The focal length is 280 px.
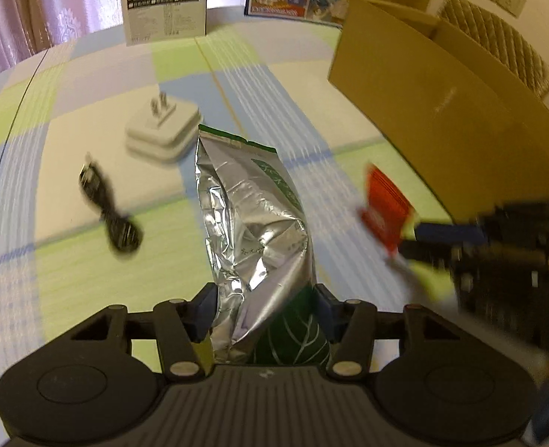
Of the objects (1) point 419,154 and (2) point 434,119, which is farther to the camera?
(1) point 419,154

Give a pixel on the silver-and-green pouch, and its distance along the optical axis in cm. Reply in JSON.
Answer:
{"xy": [257, 223], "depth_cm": 13.8}

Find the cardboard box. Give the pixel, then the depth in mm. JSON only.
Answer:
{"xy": [439, 108], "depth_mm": 209}

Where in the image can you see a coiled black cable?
[111,216]

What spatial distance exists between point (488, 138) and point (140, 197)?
29.5 cm

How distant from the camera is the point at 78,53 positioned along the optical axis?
312 mm

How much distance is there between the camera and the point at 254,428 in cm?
4.3

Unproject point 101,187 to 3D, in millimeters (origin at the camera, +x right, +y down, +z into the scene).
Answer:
(-137, -29, 191)

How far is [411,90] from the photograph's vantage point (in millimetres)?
230

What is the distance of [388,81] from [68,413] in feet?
1.076

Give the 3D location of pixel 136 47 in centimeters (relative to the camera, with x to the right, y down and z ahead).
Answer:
(-21.0, -27.1, 32.7)

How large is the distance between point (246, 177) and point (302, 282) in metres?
0.065

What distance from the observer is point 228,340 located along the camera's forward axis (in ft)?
0.388

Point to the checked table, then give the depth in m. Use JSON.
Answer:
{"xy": [85, 283], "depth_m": 0.167}

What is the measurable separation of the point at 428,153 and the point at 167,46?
1.239 feet

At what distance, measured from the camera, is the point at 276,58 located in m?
0.345

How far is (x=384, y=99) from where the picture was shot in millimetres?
268

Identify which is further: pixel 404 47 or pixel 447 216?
pixel 447 216

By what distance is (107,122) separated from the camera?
243 mm

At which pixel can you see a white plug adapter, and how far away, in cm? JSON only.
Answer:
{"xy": [164, 134], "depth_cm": 20.8}

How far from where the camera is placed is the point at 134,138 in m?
0.213

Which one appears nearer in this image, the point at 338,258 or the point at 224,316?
the point at 224,316
